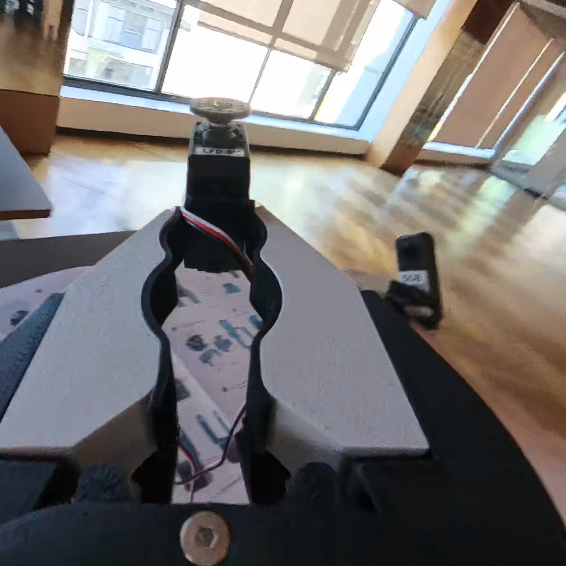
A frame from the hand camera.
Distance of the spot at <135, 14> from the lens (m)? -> 3.10 metres
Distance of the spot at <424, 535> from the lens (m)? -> 0.06 metres
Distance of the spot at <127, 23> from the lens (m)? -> 3.10 metres
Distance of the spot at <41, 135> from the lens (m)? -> 2.54 metres
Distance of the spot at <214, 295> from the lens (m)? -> 0.52 metres
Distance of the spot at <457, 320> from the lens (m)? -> 3.35 metres
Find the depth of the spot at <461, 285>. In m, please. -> 3.96 metres
